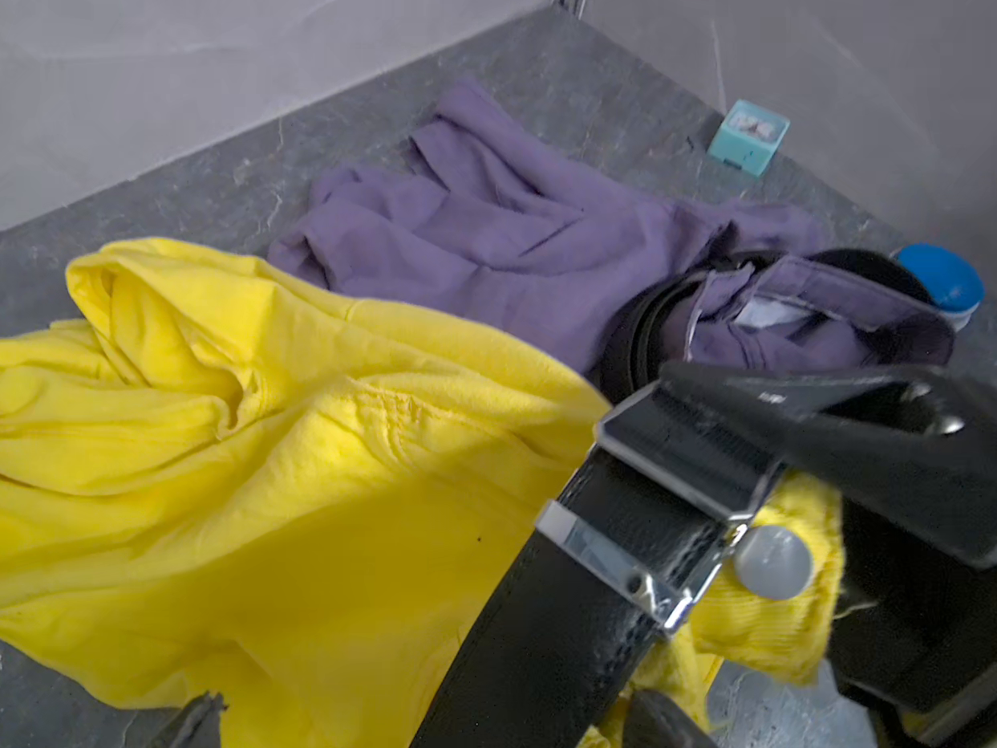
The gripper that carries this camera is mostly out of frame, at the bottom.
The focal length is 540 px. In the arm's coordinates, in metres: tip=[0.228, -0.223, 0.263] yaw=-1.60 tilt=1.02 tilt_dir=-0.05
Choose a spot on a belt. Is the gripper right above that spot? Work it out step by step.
Belt: pixel (524, 690)
Where the gripper would land: (419, 745)
Offset right in the picture ≈ 0.024 m
Offset up in the picture ≈ 0.010 m
Picture right, in the arm's axes = (cos(yaw), sin(yaw)) = (cos(-1.60), sin(-1.60)) = (-0.029, -1.000)
Picture up, in the arm's axes = (-sin(yaw), cos(yaw)) = (1.000, -0.029)
Move = offset right × picture right + offset up × picture up = 0.024 × (-0.029, -1.000) + 0.010 × (1.000, -0.029) = (0.009, -0.024) m
Target = tip + move = (0.228, -0.223) + (0.009, -0.024) = (0.237, -0.247) m
Length of the move = √(0.009² + (-0.024)²) = 0.026 m
Lined up (within 0.02 m)? 0.026 ≥ 0.02, so no
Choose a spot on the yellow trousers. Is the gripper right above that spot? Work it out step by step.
Yellow trousers: pixel (199, 481)
Where the gripper would land: (419, 745)
Offset right in the picture ≈ -0.131 m
Offset up in the picture ≈ 0.137 m
Picture right, in the arm's axes = (cos(yaw), sin(yaw)) = (cos(-1.60), sin(-1.60)) = (-0.029, -1.000)
Picture up, in the arm's axes = (-sin(yaw), cos(yaw)) = (1.000, -0.029)
Move = offset right × picture right + offset up × picture up = -0.131 × (-0.029, -1.000) + 0.137 × (1.000, -0.029) = (0.141, 0.127) m
Target = tip + move = (0.228, -0.223) + (0.141, 0.127) = (0.369, -0.096) m
Length of the move = √(0.141² + 0.127²) = 0.190 m
Lined up (within 0.02 m)? 0.190 ≥ 0.02, so no
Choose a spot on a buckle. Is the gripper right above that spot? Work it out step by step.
Buckle: pixel (682, 465)
Where the gripper would land: (419, 745)
Offset right in the picture ≈ 0.062 m
Offset up in the picture ≈ 0.052 m
Picture right, in the arm's axes = (cos(yaw), sin(yaw)) = (cos(-1.60), sin(-1.60)) = (-0.029, -1.000)
Picture up, in the arm's axes = (-sin(yaw), cos(yaw)) = (1.000, -0.029)
Move = offset right × picture right + offset up × picture up = 0.062 × (-0.029, -1.000) + 0.052 × (1.000, -0.029) = (0.050, -0.064) m
Target = tip + move = (0.228, -0.223) + (0.050, -0.064) = (0.278, -0.287) m
Length of the move = √(0.050² + (-0.064)²) = 0.081 m
Lined up (within 0.02 m)? 0.081 ≥ 0.02, so no
